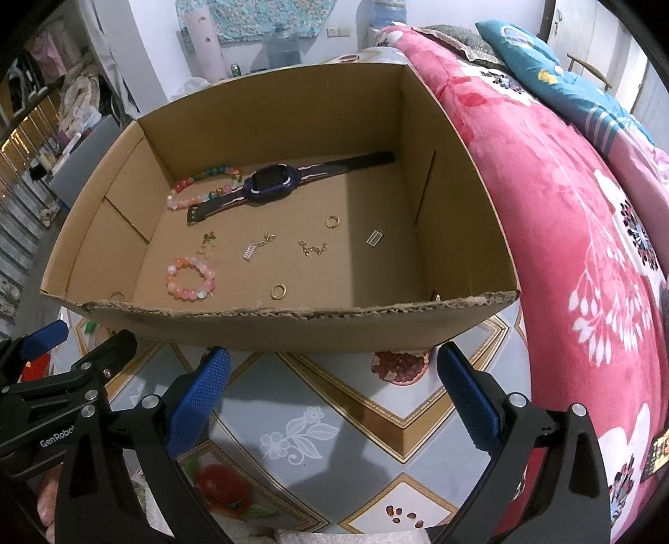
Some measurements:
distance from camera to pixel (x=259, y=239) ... 9.1 in
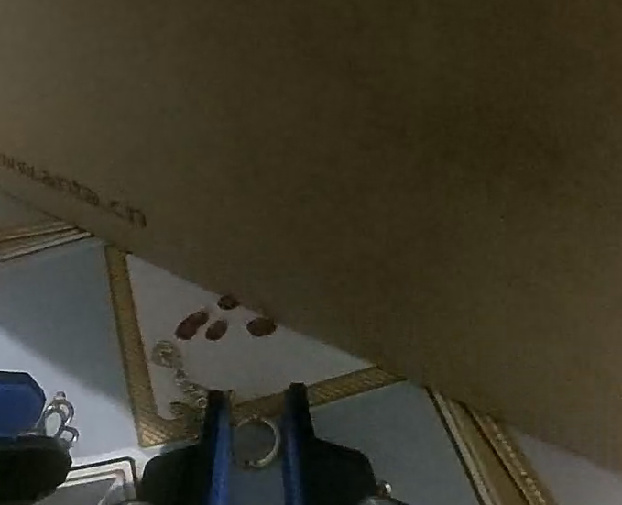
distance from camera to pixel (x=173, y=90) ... 3.9 in
